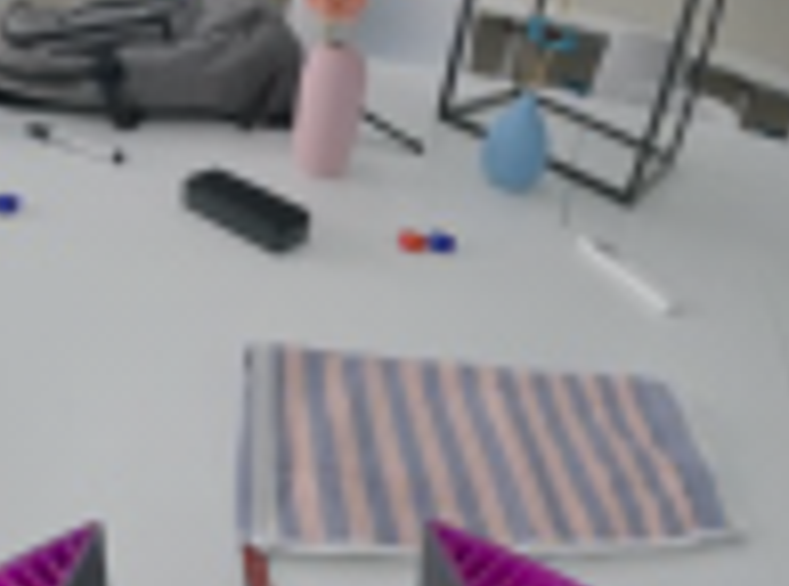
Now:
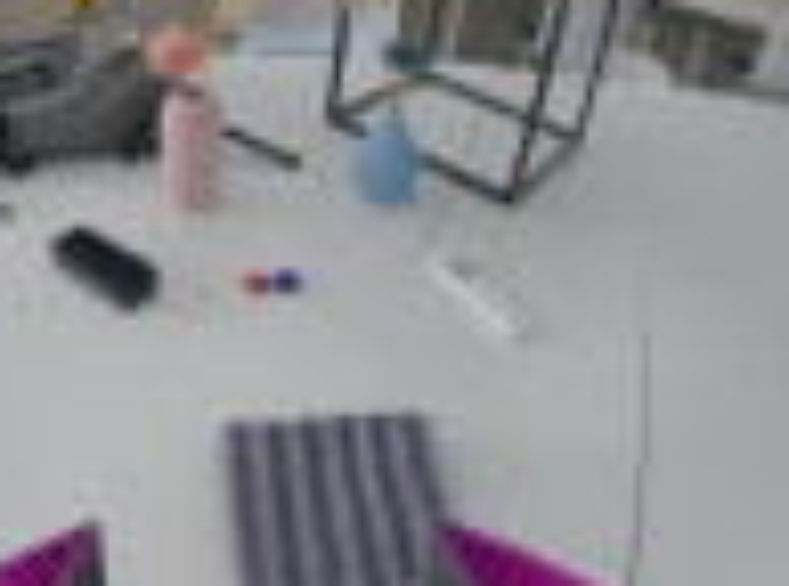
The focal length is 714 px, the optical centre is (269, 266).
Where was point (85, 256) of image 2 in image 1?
[224, 197]
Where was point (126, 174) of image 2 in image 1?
[246, 138]
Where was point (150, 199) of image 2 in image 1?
[278, 160]
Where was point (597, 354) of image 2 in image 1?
[742, 336]
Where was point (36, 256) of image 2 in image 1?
[164, 194]
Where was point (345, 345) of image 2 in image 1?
[513, 306]
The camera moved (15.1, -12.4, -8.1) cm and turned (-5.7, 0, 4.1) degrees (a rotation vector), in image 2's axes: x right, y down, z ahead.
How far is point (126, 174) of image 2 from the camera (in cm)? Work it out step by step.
In image 1: (246, 138)
Lens distortion: small
Without the rotation = (246, 138) rotated by (5.7, 0, -4.1) degrees = (234, 65)
Shift in y = 65 - 174 = -109 px
Pixels from centre = 65 - 266 = -201 px
Depth = (focal length · move down - pixels from centre · move ahead) / shift = (714 · (-12.4) - (-201) · (-8.1)) / (-109) = (-8853.6 - 1628.1) / (-109) = -10481.7 / (-109) = 96.2 cm
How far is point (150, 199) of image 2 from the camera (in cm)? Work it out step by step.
In image 1: (278, 160)
Lens distortion: small
Without the rotation = (278, 160) rotated by (5.7, 0, -4.1) degrees = (268, 86)
Shift in x = 268 - 150 = 118 px
Pixels from centre = 268 - 269 = -1 px
Depth = (focal length · move right - pixels from centre · move ahead) / shift = (714 · 15.1 - (-1) · (-8.1)) / 118 = (10781.4 - 8.1) / 118 = 10773.3 / 118 = 91.3 cm
